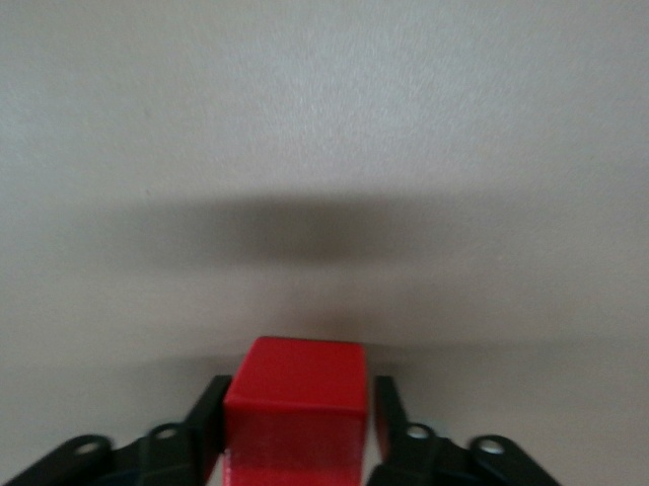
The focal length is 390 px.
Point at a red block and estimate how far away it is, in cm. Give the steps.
Pixel: (296, 399)
Edges: (225, 411), (366, 413)
Size in pixels = √((366 − 225)² + (413 − 411)²) = 141 px
True size ≈ 4.5 cm
Depth = focal length × true size / size in pixels = 390 × 4.5 / 141 = 12.4 cm
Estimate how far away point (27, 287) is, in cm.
16.4
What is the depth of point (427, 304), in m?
0.161
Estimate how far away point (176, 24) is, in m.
0.140
